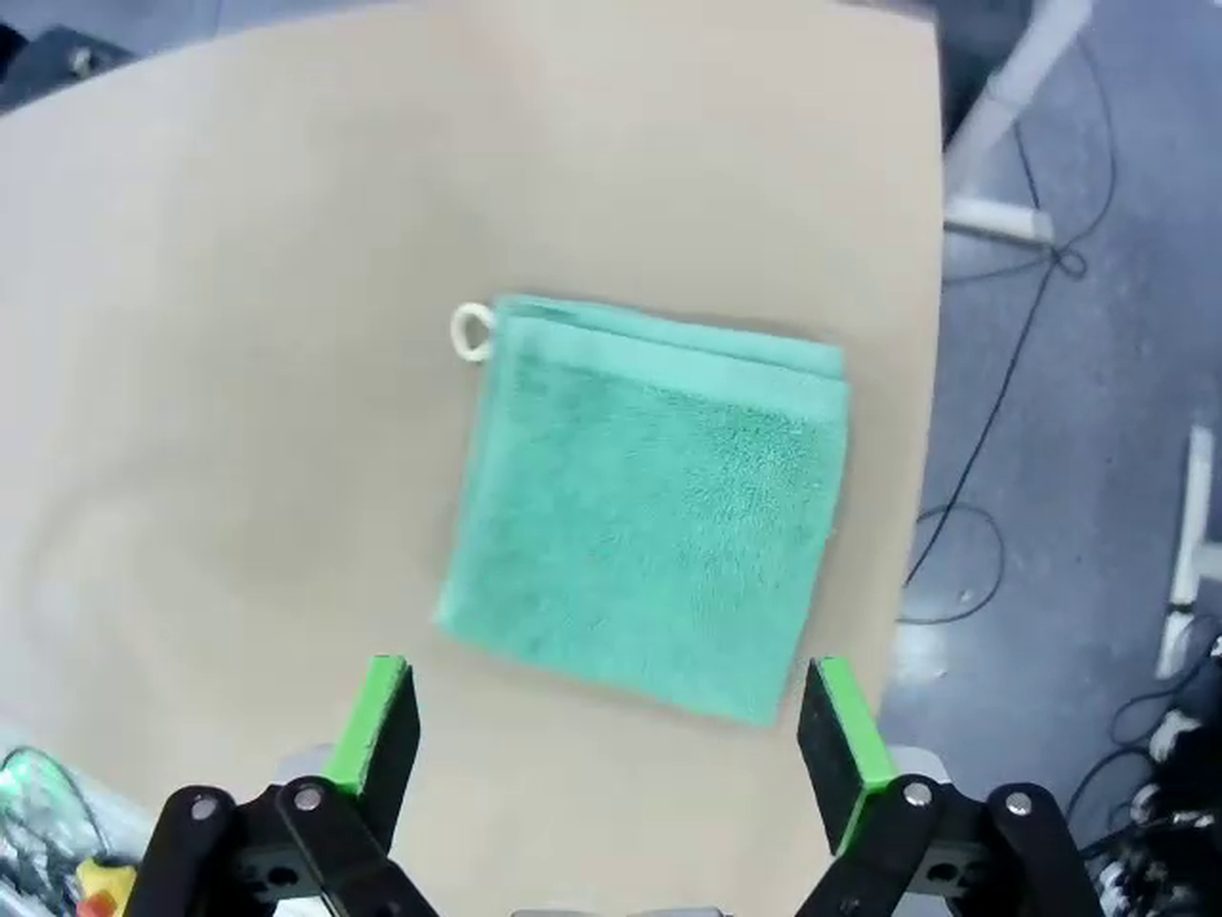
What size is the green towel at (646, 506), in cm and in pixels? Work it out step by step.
Real size ≈ 17.3 cm
Opposite edges: (613, 685), (681, 322)
Size in pixels = √((681 − 613)² + (685 − 322)²) = 369 px
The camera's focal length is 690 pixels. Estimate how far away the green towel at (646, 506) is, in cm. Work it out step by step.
Depth = focal length × real size / size in pixels = 690 × 17.3 / 369 = 32.3 cm
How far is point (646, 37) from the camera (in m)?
0.330
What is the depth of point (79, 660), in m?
0.413
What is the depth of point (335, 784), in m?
0.097
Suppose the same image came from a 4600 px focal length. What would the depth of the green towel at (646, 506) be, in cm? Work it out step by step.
Depth = focal length × real size / size in pixels = 4600 × 17.3 / 369 = 215.7 cm
